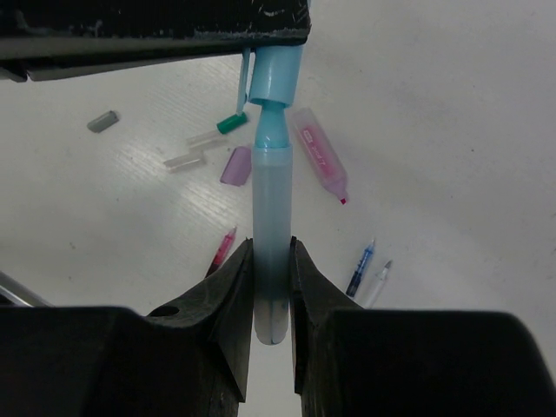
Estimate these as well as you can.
In terms of distance to the camera, between the surface at [446, 227] and the surface at [187, 314] the larger belongs to the surface at [446, 227].
Seen from the camera, of the surface at [263, 150] and the surface at [242, 231] the further one is the surface at [242, 231].
The distance from the camera to the surface at [5, 145] is 39 centimeters.
The segment joining the surface at [380, 162] and the surface at [263, 150] has a length of 25 centimeters.
